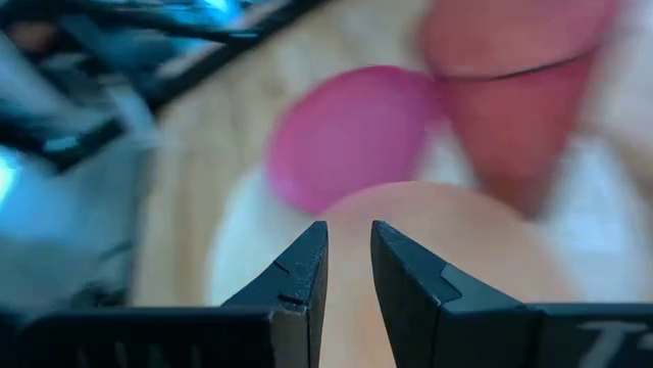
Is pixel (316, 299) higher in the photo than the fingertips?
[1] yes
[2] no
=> 2
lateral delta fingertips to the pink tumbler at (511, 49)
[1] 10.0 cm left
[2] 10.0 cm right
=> 2
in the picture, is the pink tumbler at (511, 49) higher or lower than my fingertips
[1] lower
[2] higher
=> 2
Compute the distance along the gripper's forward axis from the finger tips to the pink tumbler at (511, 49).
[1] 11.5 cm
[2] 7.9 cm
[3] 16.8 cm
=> 1
